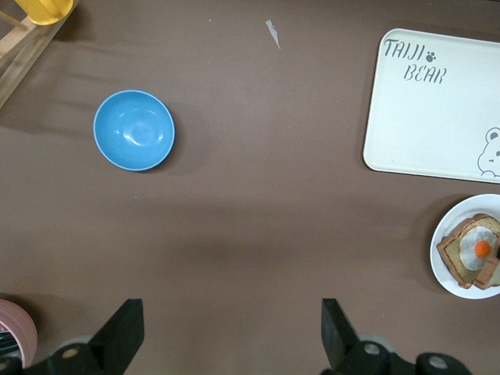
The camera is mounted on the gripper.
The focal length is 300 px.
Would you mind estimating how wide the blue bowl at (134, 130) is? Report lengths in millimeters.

About 135mm.

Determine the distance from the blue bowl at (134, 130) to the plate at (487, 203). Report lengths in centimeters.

I'd say 70.3cm.

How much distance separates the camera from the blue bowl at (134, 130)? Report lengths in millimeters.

It's 549mm away.

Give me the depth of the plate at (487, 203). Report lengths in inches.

The depth is 23.8in.

